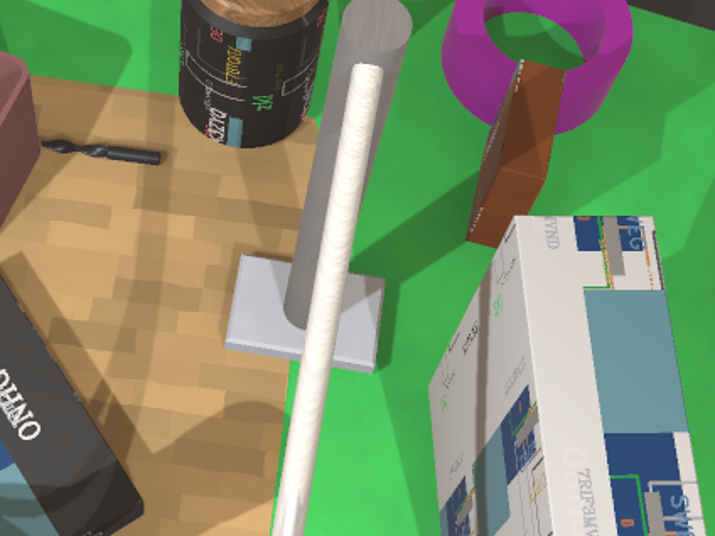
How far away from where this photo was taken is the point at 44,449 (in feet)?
2.411

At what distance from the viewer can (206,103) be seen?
81.8 centimetres

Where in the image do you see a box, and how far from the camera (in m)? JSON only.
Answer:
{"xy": [516, 152], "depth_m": 0.774}

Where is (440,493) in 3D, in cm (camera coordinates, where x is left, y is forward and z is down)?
(-4.5, 77.3, 12.2)

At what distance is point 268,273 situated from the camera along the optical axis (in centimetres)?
80.8

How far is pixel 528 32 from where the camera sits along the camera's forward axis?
3.018ft

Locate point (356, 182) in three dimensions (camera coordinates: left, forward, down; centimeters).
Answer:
(0.0, 56.1, -3.4)

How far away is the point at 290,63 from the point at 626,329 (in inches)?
10.66

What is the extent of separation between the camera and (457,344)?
28.71 inches

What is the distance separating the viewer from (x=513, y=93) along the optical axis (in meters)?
0.790

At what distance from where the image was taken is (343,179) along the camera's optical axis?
1.838ft

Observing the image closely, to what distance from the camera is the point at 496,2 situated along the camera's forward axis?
2.965ft
